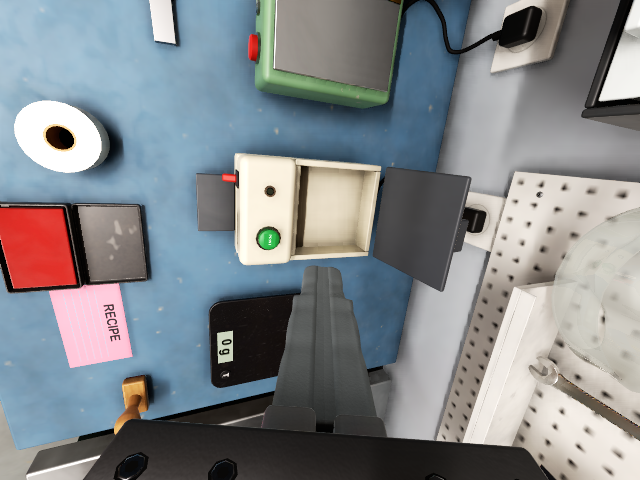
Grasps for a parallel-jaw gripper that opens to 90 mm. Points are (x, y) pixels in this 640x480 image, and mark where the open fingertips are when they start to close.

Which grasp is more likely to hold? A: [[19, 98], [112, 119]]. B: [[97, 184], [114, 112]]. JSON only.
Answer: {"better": "A", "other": "slips"}

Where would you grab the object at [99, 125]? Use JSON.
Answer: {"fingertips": [[58, 94], [79, 178]]}

